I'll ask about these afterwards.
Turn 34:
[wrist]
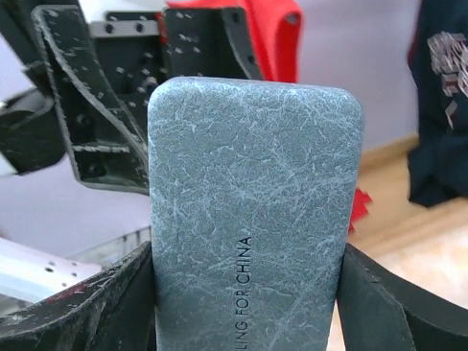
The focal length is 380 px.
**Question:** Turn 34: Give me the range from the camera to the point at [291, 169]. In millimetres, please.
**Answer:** Maybe 110 mm.

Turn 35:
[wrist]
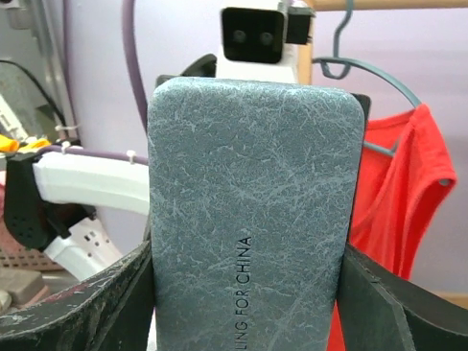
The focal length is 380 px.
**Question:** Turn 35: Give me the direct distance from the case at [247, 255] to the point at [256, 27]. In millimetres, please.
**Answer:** It comes to 169 mm.

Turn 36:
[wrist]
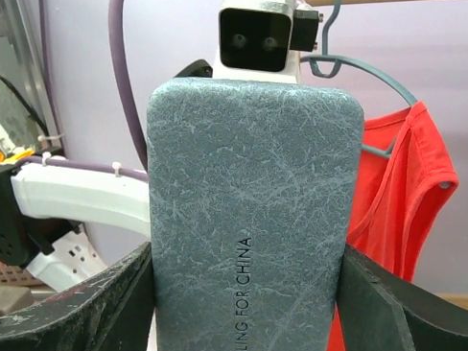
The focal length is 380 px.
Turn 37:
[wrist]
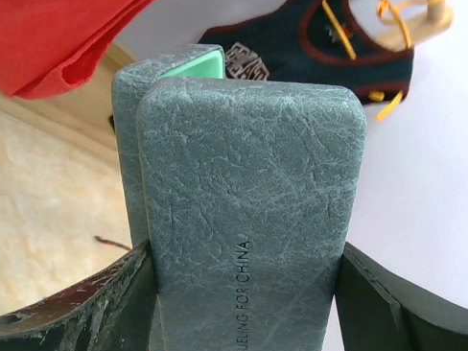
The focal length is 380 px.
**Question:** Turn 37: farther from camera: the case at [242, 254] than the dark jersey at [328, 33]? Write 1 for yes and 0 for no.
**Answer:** 0

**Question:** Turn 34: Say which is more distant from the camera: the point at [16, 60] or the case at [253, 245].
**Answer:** That would be the point at [16, 60].

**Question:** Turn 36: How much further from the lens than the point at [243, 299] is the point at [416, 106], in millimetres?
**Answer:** That's about 191 mm.

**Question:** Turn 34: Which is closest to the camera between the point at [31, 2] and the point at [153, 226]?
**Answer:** the point at [153, 226]

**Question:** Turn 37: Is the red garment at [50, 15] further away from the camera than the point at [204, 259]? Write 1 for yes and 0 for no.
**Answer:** 1

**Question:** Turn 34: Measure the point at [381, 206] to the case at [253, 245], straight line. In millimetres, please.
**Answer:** Roughly 616 mm in a straight line.

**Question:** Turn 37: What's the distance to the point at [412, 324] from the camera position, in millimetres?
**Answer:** Depth: 74 mm.

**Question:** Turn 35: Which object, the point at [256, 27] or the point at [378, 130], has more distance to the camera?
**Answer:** The farther one is the point at [378, 130].

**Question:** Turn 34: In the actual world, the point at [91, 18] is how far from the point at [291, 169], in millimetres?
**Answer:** Just about 189 mm.

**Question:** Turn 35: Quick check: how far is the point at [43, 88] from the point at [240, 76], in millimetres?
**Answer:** About 582 mm apart.

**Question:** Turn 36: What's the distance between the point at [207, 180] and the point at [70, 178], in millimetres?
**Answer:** About 328 mm.

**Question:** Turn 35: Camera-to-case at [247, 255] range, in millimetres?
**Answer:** Its depth is about 119 mm.

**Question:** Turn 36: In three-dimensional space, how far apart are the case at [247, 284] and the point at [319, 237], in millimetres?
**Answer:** Roughly 29 mm.

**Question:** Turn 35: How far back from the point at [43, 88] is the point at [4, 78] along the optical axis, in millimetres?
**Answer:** 1779 mm farther.

